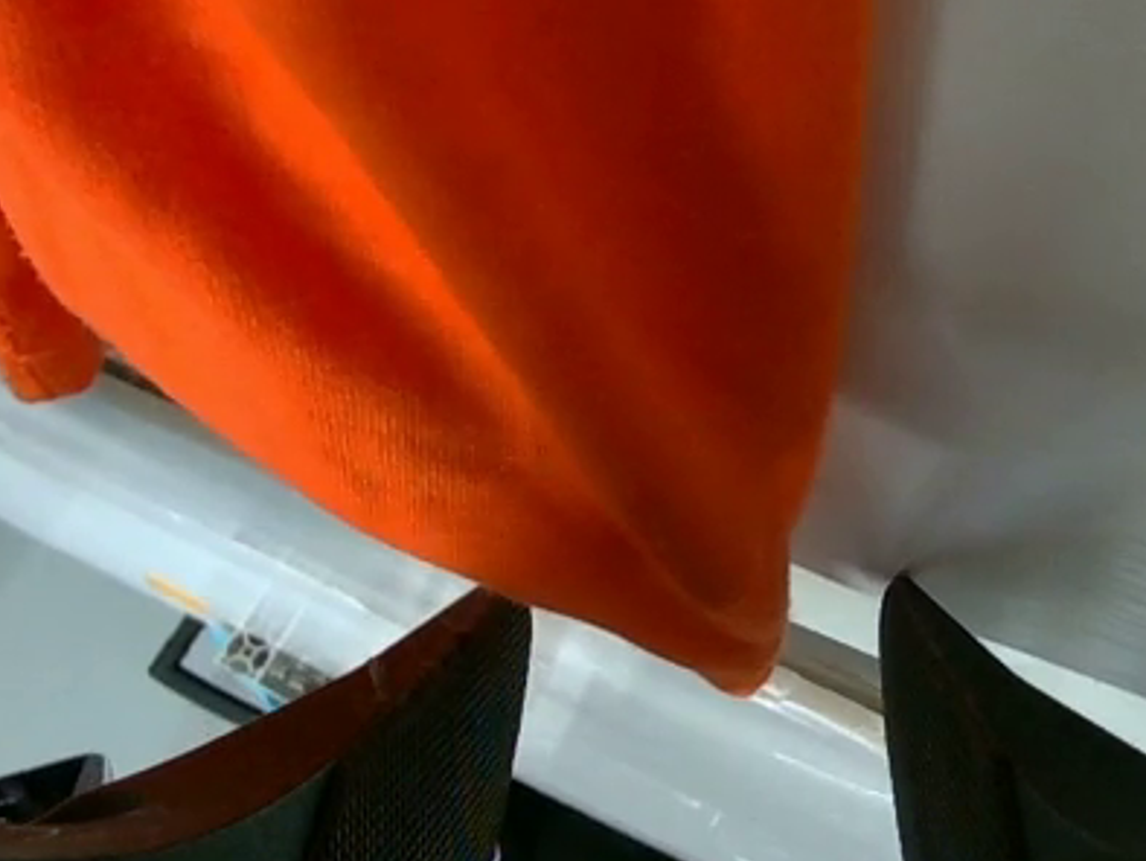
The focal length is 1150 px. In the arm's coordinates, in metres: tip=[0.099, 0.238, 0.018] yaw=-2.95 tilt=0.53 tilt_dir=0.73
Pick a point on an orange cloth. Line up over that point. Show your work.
Orange cloth: at (373, 109)
Going straight down, the gripper lands at: (736, 533)
Offset right in the picture ≈ -0.022 m
Offset up in the picture ≈ 0.082 m
Picture right, in the arm's axes = (cos(yaw), sin(yaw)) = (cos(-2.95), sin(-2.95)) = (-0.982, -0.190)
Picture up, in the arm's axes = (-sin(yaw), cos(yaw)) = (0.190, -0.982)
Move = offset right × picture right + offset up × picture up = -0.022 × (-0.982, -0.190) + 0.082 × (0.190, -0.982) = (0.037, -0.076) m
Target = tip + move = (0.099, 0.238) + (0.037, -0.076) = (0.136, 0.162) m
Distance to move = √(0.037² + (-0.076)²) = 0.085 m
Already lined up (within 0.02 m)? 0.085 ≥ 0.02, so no
